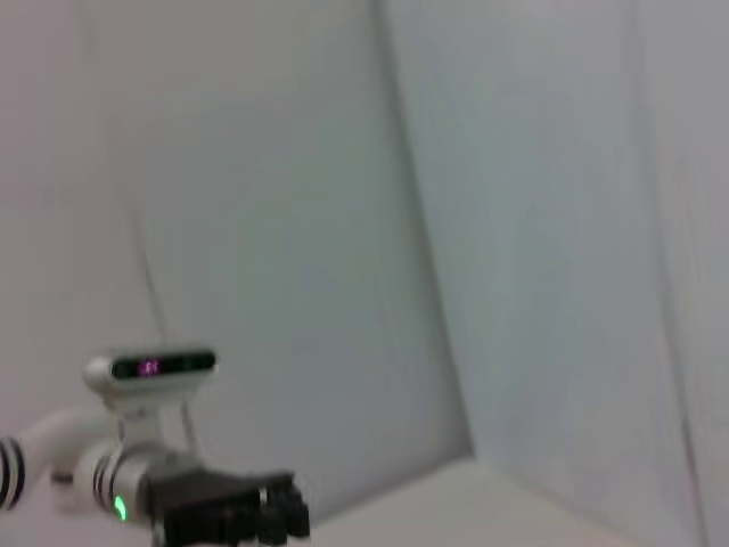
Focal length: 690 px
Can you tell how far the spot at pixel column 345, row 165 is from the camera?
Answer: 86.4 cm.
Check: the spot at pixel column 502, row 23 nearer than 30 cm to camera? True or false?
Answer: False.
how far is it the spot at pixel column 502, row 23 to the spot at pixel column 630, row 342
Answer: 30.2 cm.
